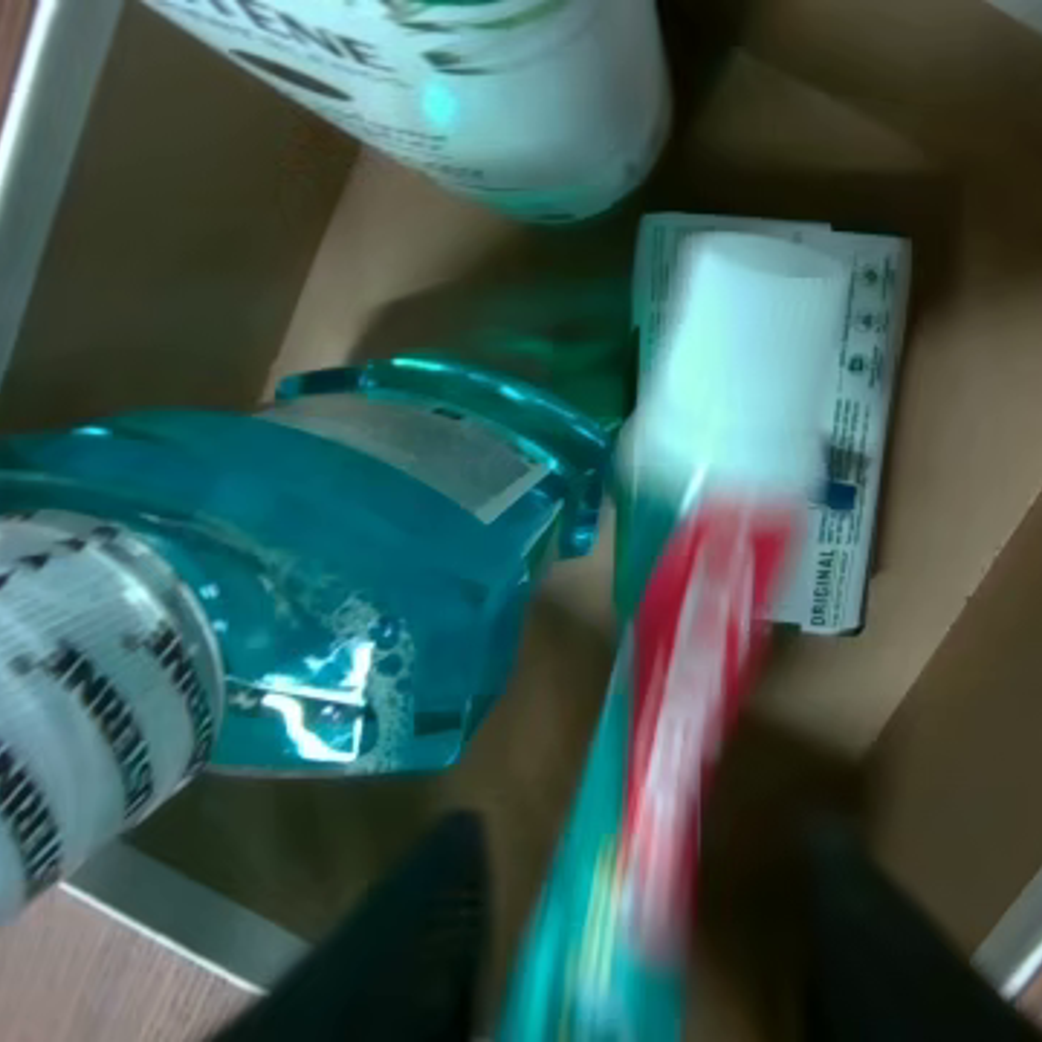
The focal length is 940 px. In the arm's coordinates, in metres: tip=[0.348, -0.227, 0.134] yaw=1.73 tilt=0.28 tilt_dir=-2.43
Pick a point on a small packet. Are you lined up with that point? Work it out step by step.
Small packet: pixel (863, 435)
Spot straight below the gripper: (729, 534)
Offset right in the picture ~ 0.029 m
Offset up in the picture ~ 0.029 m
Picture right, in the arm's axes = (cos(yaw), sin(yaw)) = (cos(1.73), sin(1.73)) = (-0.159, 0.987)
Picture up, in the arm's axes = (-sin(yaw), cos(yaw)) = (-0.987, -0.159)
Move = offset right * picture right + offset up * picture up = 0.029 * (-0.159, 0.987) + 0.029 * (-0.987, -0.159) = (-0.033, 0.024) m
Target = tip + move = (0.348, -0.227) + (-0.033, 0.024) = (0.315, -0.203) m
Length of the move = sqrt((-0.033)**2 + 0.024**2) = 0.041 m
Lined up (within 0.02 m)? 0.041 >= 0.02, so no
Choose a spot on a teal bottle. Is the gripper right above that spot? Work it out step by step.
Teal bottle: pixel (331, 620)
Spot straight below the gripper: (729, 534)
Offset right in the picture ~ -0.035 m
Offset up in the picture ~ 0.020 m (as if seen from straight overhead; perspective puts the point's pixel below the landing spot)
Picture right, in the arm's axes = (cos(yaw), sin(yaw)) = (cos(1.73), sin(1.73)) = (-0.159, 0.987)
Picture up, in the arm's axes = (-sin(yaw), cos(yaw)) = (-0.987, -0.159)
Move = offset right * picture right + offset up * picture up = -0.035 * (-0.159, 0.987) + 0.020 * (-0.987, -0.159) = (-0.014, -0.038) m
Target = tip + move = (0.348, -0.227) + (-0.014, -0.038) = (0.334, -0.265) m
Length of the move = sqrt((-0.014)**2 + (-0.038)**2) = 0.040 m
Lined up (within 0.02 m)? 0.040 >= 0.02, so no
